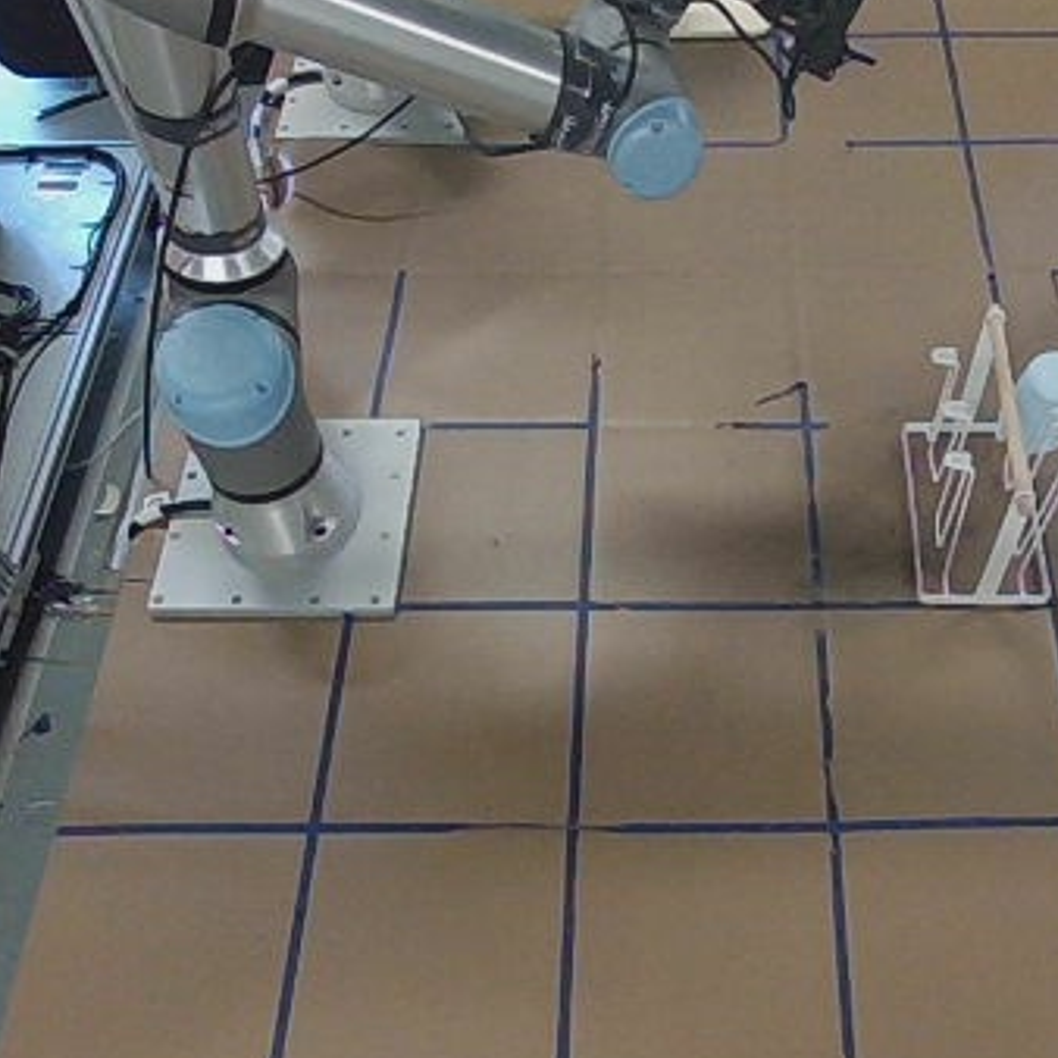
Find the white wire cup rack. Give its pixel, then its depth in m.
(978, 530), 1.210 m
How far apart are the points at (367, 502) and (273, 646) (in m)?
0.182
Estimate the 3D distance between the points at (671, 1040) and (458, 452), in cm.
68.0
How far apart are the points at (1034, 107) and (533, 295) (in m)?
0.746
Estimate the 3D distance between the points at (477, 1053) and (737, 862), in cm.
27.6
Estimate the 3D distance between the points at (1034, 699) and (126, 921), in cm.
86.2
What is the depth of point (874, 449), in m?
1.278
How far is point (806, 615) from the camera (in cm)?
117.7
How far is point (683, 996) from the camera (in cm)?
98.6
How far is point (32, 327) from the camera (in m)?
2.291
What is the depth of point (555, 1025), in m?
0.976
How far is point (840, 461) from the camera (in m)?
1.272
